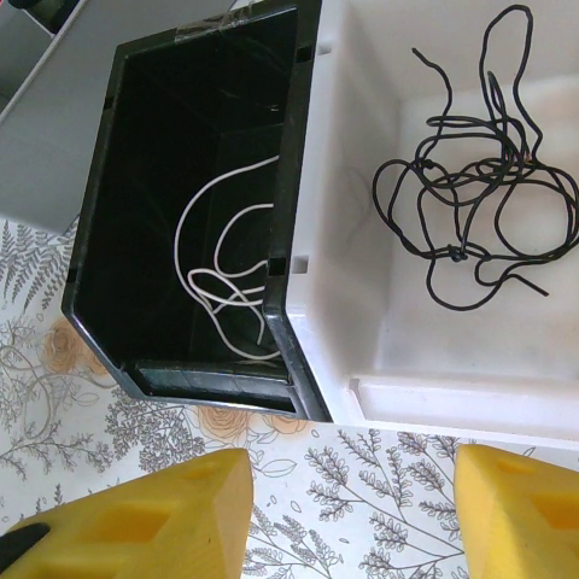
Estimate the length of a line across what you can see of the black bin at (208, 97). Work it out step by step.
Actual span ≈ 18.0 cm
Edge pixels: (189, 27), (196, 402)
Span in pixels = sqrt((196 - 189)^2 + (402 - 27)^2) = 375 px
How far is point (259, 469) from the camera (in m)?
0.25
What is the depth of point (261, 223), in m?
0.27
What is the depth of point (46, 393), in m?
0.32
